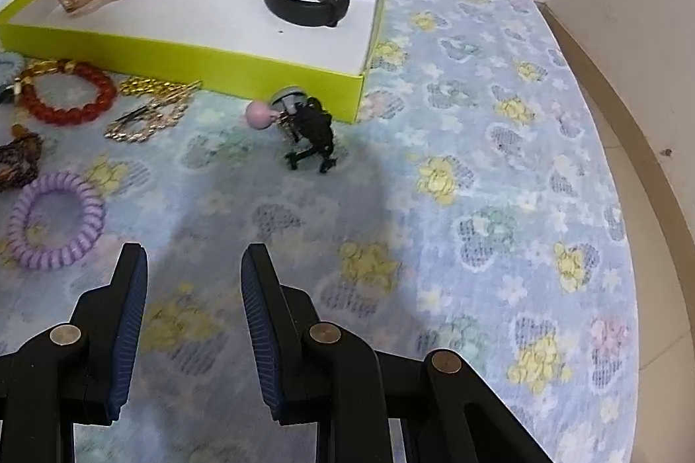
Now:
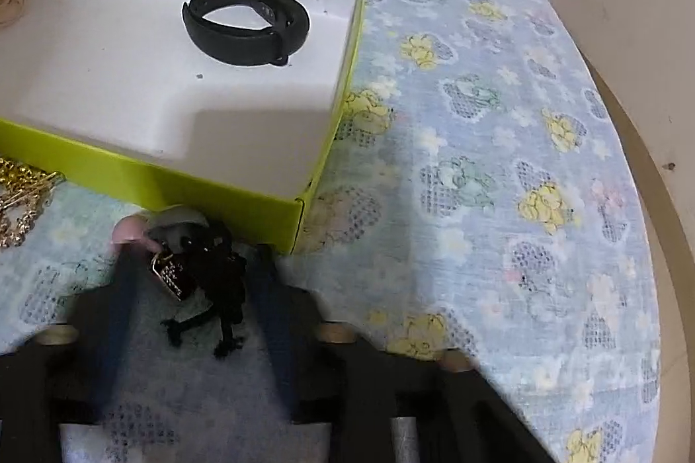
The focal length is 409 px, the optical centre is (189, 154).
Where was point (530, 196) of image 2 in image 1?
[501, 104]
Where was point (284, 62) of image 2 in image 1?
[334, 25]
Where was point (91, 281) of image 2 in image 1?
[233, 140]
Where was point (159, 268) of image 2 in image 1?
[281, 124]
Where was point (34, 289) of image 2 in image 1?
[191, 149]
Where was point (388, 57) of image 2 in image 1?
[403, 24]
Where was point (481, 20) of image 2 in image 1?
[470, 3]
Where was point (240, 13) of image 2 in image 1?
out of view
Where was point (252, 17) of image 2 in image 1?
out of view
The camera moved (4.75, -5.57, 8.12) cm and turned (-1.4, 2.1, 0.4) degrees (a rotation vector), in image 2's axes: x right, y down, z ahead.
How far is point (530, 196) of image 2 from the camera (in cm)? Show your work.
In image 1: (501, 104)
Lens distortion: too large to triangulate
Estimated depth ≈ 12.5 cm
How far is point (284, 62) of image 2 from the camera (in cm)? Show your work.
In image 1: (334, 25)
Lens distortion: too large to triangulate
Estimated depth ≈ 18.3 cm
